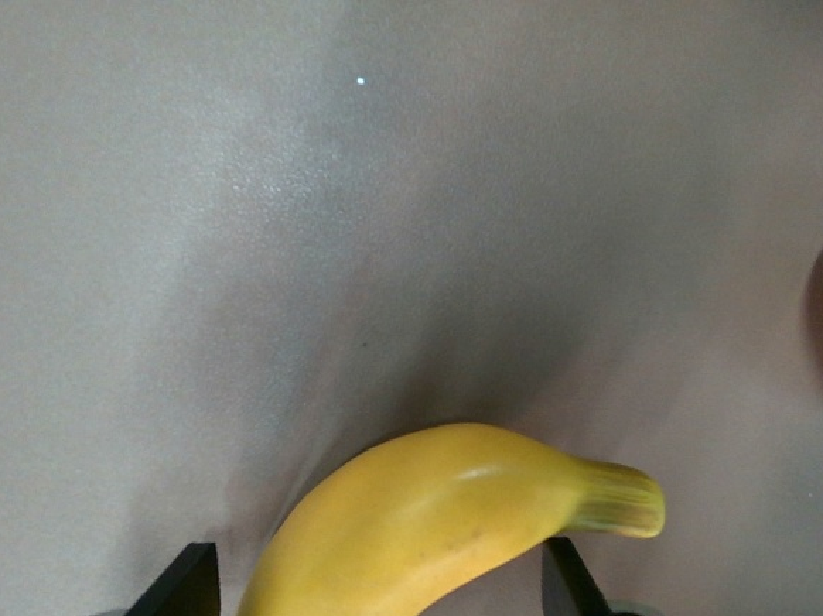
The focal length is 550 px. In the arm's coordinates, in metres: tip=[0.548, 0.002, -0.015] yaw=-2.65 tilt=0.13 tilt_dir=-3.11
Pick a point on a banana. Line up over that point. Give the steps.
Banana: pixel (427, 544)
Going straight down, the gripper lands at: (382, 552)
Error right in the picture ≈ 0.009 m
Error up in the picture ≈ 0.023 m
Picture right, in the arm's axes = (cos(yaw), sin(yaw)) = (cos(-2.65), sin(-2.65)) = (-0.882, -0.472)
Picture up, in the arm's axes = (-sin(yaw), cos(yaw)) = (0.472, -0.882)
Move = error right × picture right + error up × picture up = 0.009 × (-0.882, -0.472) + 0.023 × (0.472, -0.882) = (0.003, -0.025) m
Target = tip + move = (0.548, 0.002) + (0.003, -0.025) = (0.551, -0.023) m
Distance to move = √(0.003² + (-0.025)²) = 0.025 m
Lined up before moving (within 0.02 m)? 0.025 ≥ 0.02, so no
